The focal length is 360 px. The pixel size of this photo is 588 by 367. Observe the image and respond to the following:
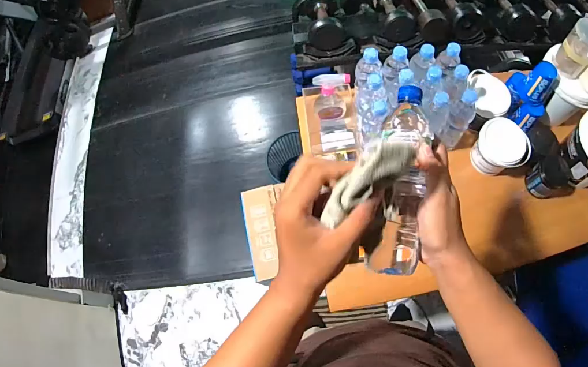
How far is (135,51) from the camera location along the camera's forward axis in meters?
2.19

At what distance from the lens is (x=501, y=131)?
75.2 cm

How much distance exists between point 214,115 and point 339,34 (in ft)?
3.74

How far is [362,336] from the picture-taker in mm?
497

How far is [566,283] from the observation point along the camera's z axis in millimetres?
926

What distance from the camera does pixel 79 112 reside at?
6.988 ft

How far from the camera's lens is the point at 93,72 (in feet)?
7.30

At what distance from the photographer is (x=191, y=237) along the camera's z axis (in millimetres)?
1741

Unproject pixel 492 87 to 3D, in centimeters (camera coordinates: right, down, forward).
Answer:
(51.1, -25.3, 79.6)

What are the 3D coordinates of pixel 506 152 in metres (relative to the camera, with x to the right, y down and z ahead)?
(0.511, -0.073, 0.746)

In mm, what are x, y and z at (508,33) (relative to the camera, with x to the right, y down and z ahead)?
(681, -492, 920)

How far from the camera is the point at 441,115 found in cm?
75.5

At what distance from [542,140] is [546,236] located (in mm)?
375

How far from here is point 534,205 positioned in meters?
0.79

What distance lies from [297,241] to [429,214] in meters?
0.14
